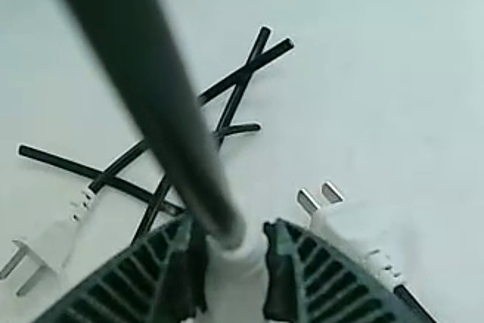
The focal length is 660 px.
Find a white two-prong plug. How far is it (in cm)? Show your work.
Location: (368, 232)
Endpoints: (326, 202), (414, 269)
Size in pixels = √((414 − 326)² + (269 − 202)²) = 111 px
Real size ≈ 4.1 cm
Depth = focal length × real size ÷ size in pixels = 660 × 4.1 ÷ 111 = 24.4 cm
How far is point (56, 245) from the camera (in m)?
0.284
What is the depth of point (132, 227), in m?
0.290
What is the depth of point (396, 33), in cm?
32.8
